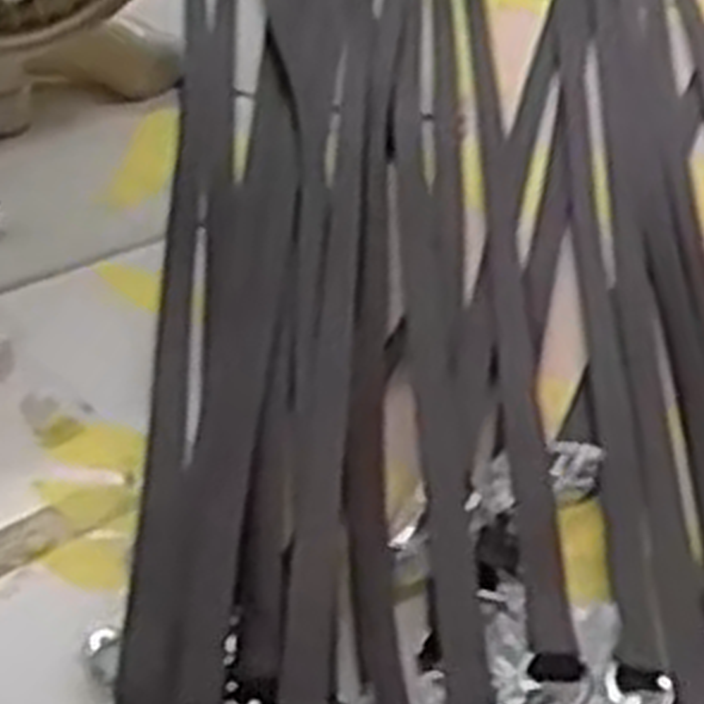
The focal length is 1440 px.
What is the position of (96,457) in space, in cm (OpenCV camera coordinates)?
(-9.9, 4.0, 56.5)

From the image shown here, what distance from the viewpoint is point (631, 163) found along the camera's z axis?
76.2 centimetres

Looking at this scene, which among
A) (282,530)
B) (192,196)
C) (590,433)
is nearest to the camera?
(282,530)

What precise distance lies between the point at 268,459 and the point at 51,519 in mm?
82

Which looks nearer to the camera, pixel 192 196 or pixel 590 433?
pixel 590 433

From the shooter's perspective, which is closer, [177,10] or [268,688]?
[268,688]

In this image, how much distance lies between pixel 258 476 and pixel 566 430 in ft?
0.419

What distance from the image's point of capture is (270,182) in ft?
2.404

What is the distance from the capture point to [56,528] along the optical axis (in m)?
0.531

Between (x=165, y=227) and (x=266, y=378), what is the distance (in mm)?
133

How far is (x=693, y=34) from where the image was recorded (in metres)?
0.918

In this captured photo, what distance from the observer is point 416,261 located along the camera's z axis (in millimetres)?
670

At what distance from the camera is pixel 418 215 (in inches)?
27.61

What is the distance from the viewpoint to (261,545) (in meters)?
0.509

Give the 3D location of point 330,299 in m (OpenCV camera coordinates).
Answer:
(-0.010, -0.024, 0.648)

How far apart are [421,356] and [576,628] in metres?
0.164

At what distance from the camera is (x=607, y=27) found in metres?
0.923

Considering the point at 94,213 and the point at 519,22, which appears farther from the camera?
the point at 519,22

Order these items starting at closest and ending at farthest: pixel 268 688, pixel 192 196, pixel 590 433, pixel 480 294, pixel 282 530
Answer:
pixel 268 688, pixel 282 530, pixel 590 433, pixel 480 294, pixel 192 196

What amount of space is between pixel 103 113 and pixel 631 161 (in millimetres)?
286

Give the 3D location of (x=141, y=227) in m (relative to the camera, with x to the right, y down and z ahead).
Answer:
(-0.099, -0.059, 0.678)

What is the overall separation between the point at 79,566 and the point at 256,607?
0.075 m

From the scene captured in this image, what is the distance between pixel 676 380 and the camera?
0.612 meters
